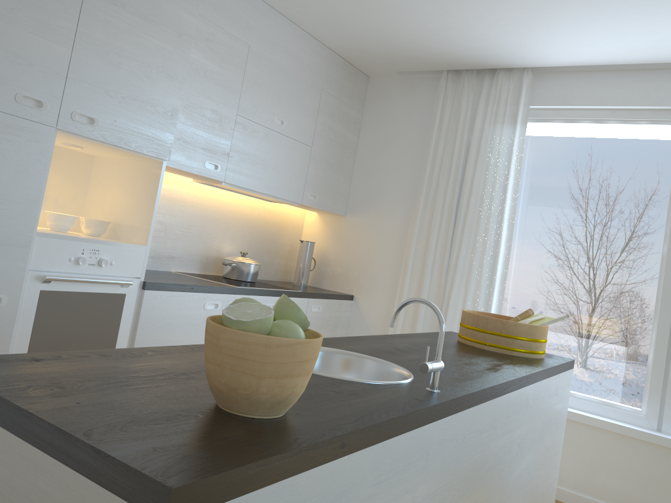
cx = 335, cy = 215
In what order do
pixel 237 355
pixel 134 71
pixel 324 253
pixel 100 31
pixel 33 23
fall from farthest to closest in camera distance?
pixel 324 253, pixel 134 71, pixel 100 31, pixel 33 23, pixel 237 355

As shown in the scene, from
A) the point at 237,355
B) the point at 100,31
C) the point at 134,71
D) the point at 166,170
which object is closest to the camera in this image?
the point at 237,355

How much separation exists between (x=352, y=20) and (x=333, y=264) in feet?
6.22

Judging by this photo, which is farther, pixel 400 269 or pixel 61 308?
pixel 400 269

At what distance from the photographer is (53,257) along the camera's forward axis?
243 cm

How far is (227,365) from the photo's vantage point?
928mm

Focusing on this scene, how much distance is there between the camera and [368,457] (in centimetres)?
103

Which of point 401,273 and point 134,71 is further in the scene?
point 401,273

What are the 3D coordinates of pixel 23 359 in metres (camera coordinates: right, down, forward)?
(-0.57, 0.26, 1.06)

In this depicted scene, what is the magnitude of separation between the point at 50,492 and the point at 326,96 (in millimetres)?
3720

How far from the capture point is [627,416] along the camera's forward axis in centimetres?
344

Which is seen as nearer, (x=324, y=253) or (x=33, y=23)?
(x=33, y=23)

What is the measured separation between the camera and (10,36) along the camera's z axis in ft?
7.13

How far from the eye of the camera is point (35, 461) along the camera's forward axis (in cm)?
78

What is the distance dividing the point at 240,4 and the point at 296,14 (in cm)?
41

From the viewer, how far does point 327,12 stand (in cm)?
360

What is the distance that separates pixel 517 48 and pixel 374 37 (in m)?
0.92

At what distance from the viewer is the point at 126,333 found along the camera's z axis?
2777mm

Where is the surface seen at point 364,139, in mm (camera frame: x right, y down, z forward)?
(229, -602, 4651)

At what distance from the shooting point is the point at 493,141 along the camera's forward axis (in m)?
3.99

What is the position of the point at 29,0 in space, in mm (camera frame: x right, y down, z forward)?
(-1169, -821, 2217)

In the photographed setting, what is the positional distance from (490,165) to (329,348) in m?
2.58

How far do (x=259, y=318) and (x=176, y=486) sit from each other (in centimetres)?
32
